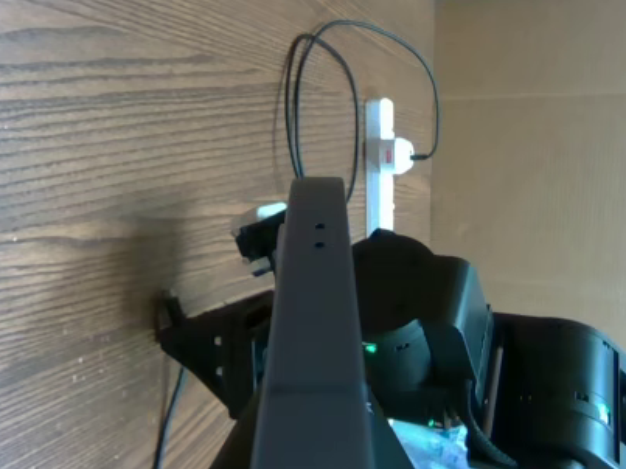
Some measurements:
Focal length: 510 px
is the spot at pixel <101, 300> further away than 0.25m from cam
Yes
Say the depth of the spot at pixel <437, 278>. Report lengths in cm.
22.5cm
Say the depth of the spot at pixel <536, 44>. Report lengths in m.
0.957m
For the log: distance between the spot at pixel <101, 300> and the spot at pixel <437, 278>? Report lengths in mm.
215mm
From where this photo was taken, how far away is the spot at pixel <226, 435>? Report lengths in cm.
7.1cm
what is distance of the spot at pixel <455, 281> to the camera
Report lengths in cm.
22.2cm
